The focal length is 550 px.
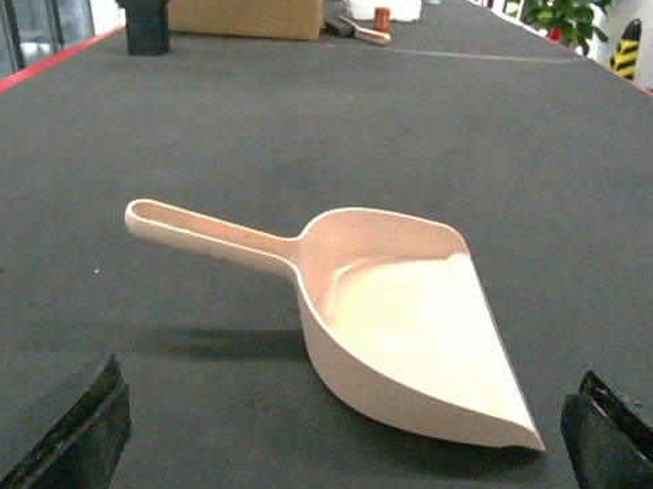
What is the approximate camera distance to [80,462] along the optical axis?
8.2 cm

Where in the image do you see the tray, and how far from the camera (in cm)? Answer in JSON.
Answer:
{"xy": [399, 315], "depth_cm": 44.3}

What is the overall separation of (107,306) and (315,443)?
0.212 meters

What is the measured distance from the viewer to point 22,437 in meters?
0.075

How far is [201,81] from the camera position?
41.39 inches

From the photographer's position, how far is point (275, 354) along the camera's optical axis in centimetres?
40.0

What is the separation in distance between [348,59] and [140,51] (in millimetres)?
481

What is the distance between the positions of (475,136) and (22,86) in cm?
80.2

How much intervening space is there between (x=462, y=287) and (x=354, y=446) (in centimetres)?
19.8

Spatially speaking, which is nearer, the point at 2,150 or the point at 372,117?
the point at 2,150

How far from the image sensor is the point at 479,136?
871 mm

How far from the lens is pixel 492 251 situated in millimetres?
555

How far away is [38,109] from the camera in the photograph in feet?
2.796

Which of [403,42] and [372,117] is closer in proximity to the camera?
[372,117]

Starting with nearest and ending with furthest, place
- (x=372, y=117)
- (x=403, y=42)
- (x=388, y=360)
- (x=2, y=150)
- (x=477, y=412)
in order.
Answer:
(x=477, y=412) → (x=388, y=360) → (x=2, y=150) → (x=372, y=117) → (x=403, y=42)

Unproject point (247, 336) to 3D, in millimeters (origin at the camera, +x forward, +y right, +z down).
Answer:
(416, -62, 71)

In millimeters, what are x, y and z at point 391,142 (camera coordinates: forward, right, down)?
(820, 96, -155)

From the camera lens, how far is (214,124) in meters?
0.839
